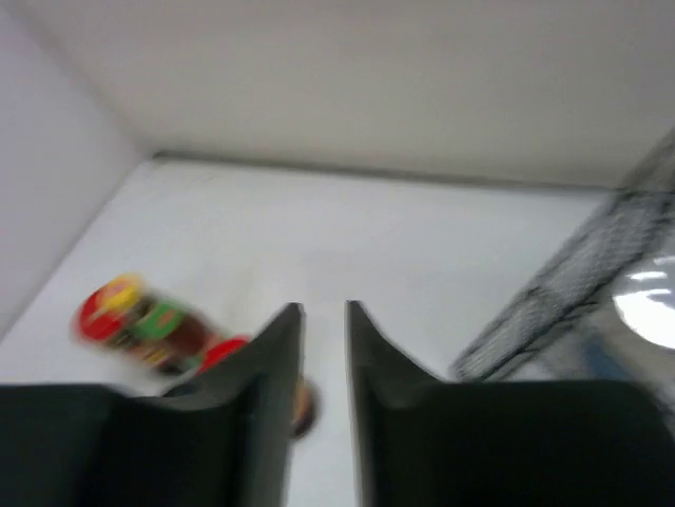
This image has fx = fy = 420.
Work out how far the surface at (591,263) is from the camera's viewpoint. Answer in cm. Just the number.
43.1
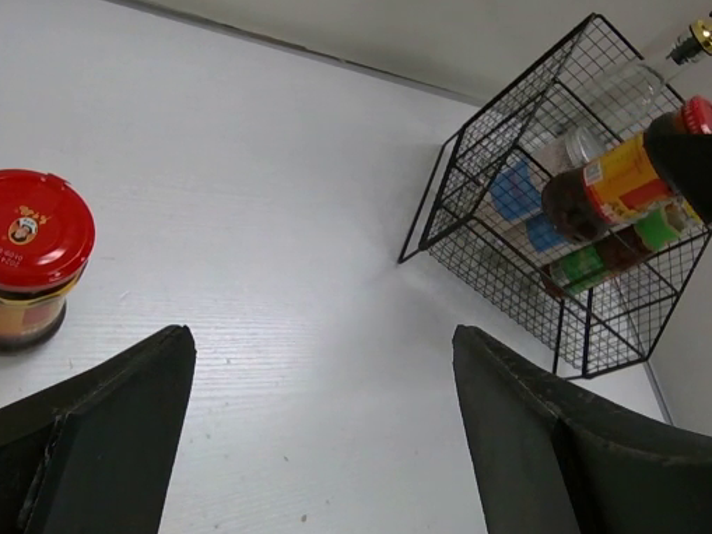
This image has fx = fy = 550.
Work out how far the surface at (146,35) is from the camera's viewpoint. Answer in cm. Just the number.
53.0
